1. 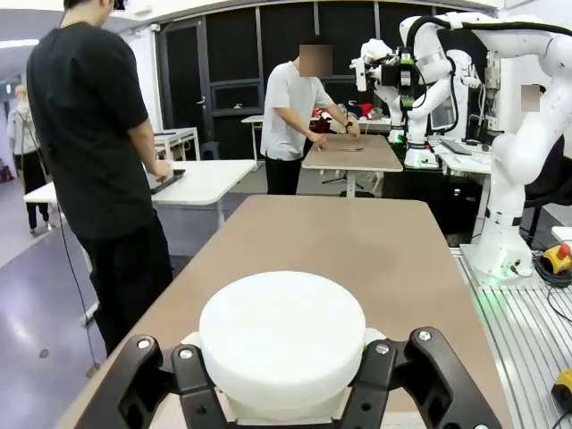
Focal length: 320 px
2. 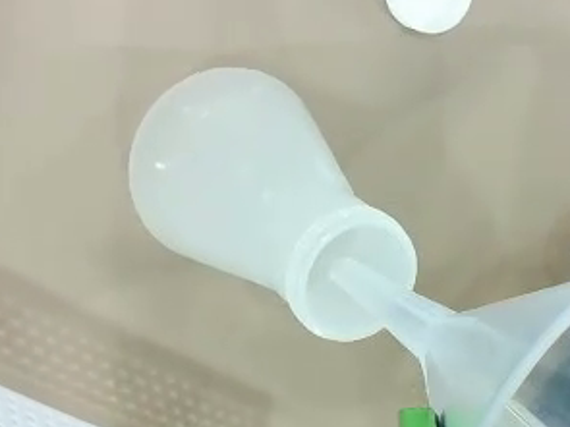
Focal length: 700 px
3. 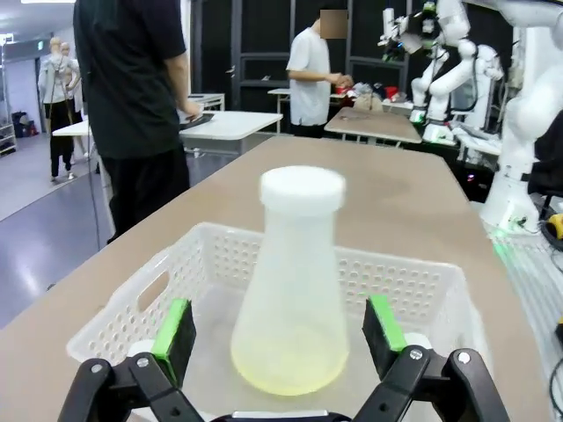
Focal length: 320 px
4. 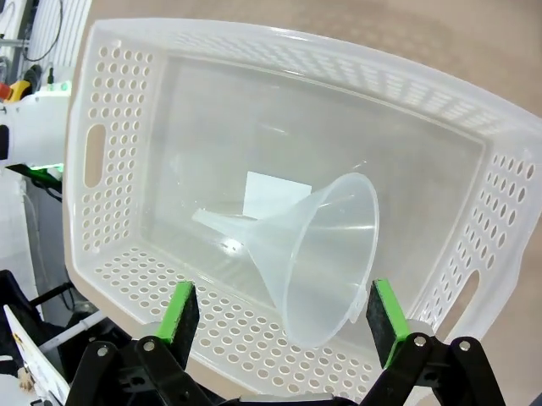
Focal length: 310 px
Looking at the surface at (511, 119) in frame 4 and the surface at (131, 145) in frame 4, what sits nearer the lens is the surface at (511, 119) in frame 4.
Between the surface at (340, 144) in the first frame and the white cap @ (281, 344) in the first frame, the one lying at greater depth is the surface at (340, 144) in the first frame.
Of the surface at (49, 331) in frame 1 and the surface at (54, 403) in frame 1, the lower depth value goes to the surface at (54, 403) in frame 1.
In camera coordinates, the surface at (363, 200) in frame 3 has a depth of 0.61m.
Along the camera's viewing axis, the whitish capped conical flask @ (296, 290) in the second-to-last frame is 0.19m out.
